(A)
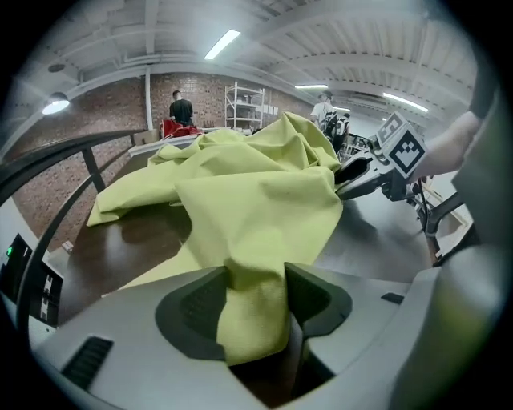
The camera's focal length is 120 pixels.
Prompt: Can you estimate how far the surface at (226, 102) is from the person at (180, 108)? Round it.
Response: 177 cm

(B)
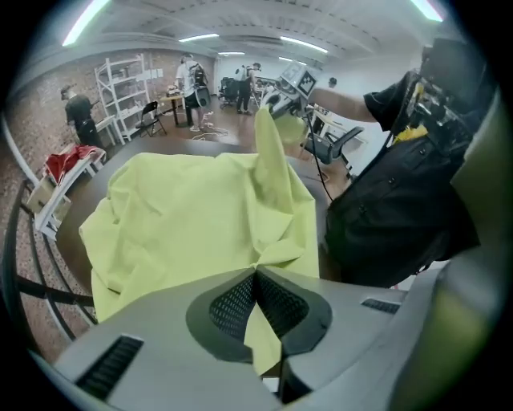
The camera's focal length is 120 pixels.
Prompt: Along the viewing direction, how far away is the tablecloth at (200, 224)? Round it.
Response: 30 cm

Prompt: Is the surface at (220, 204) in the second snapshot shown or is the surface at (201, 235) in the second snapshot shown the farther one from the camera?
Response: The surface at (220, 204) in the second snapshot shown

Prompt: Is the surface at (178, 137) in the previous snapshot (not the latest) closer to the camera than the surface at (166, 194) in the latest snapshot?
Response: Nope

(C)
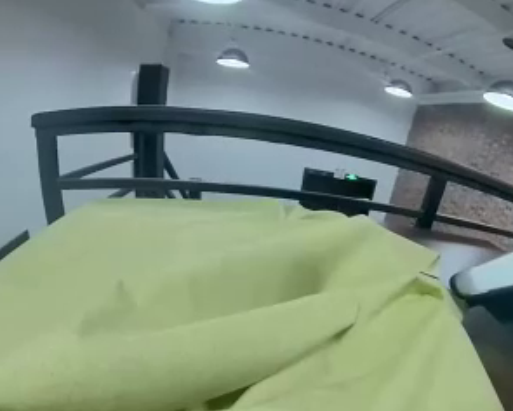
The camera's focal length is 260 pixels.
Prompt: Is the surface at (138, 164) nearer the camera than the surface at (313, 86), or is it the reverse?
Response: The surface at (138, 164)

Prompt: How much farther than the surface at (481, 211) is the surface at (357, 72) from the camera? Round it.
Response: 187 cm

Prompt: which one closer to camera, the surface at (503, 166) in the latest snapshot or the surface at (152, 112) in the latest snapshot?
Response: The surface at (152, 112) in the latest snapshot

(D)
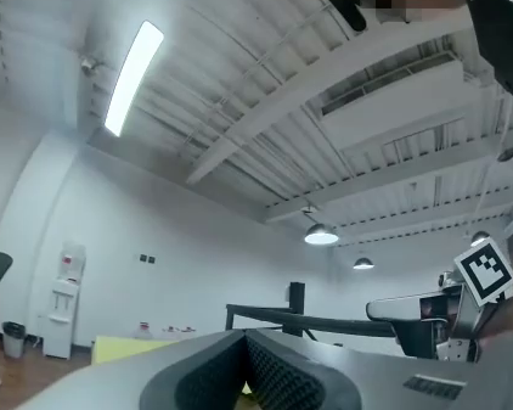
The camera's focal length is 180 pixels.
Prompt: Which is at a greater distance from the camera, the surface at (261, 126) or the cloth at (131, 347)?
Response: The surface at (261, 126)

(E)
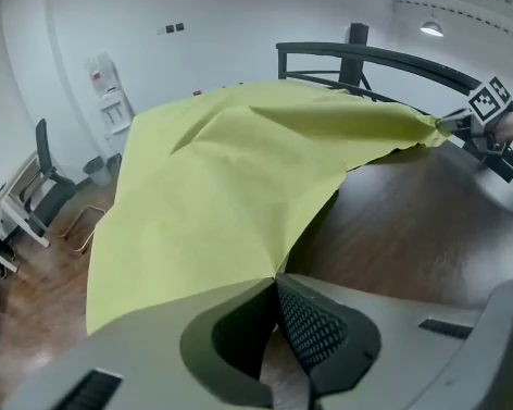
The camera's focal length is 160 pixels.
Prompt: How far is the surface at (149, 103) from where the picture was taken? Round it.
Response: 166 cm

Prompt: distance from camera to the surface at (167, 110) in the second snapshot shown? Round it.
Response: 300 cm

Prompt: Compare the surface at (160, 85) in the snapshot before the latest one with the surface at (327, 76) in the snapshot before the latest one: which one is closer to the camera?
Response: The surface at (327, 76) in the snapshot before the latest one

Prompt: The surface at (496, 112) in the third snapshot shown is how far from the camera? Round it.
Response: 366 cm

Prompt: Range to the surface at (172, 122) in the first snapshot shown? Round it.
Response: 106 cm

